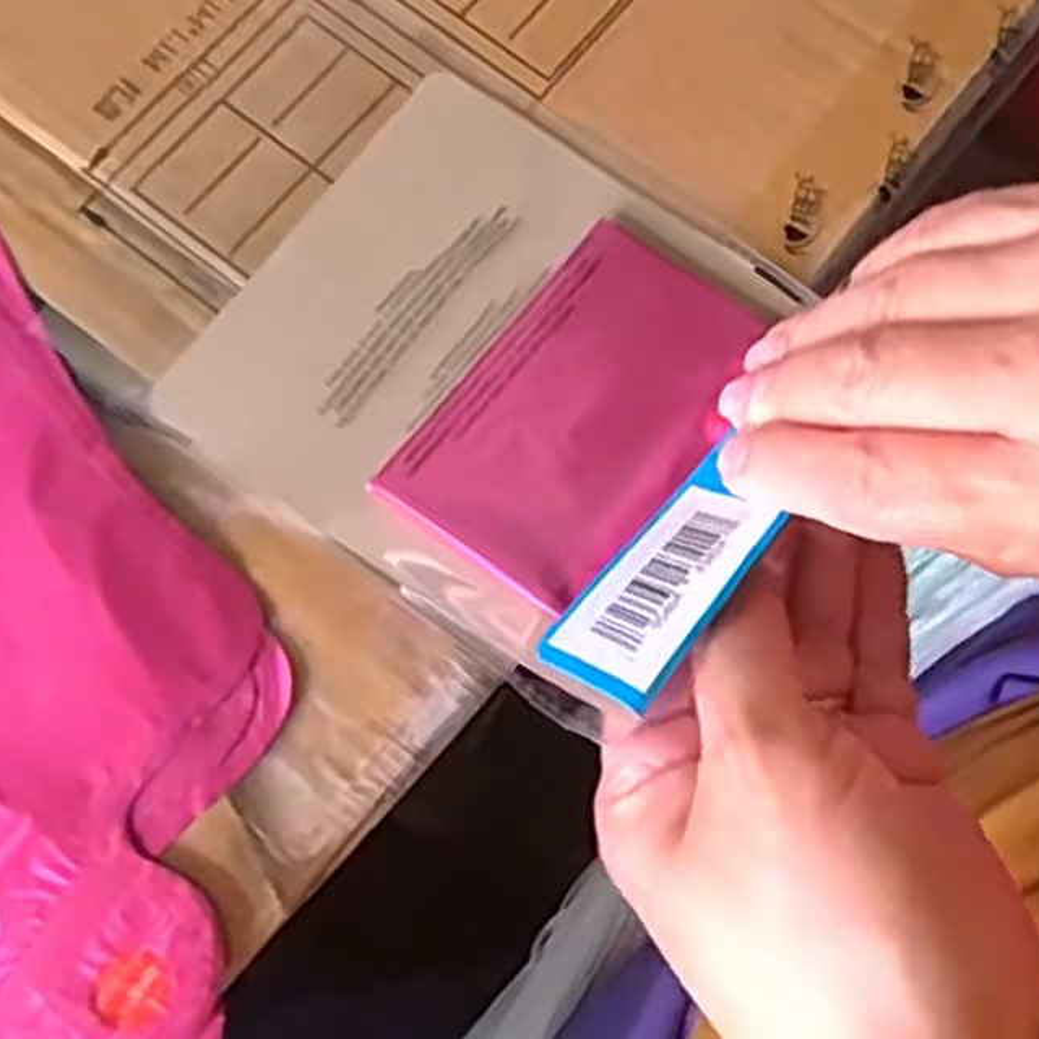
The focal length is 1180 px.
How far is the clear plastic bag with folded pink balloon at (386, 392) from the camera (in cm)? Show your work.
Edge pixels: (288, 232), (658, 505)
Actual size ≈ 10.8 cm
Apparent size = √((658 - 288)² + (505 - 232)²) = 460 px
Depth = focal length × actual size / apparent size = 1180 × 10.8 / 460 = 27.7 cm
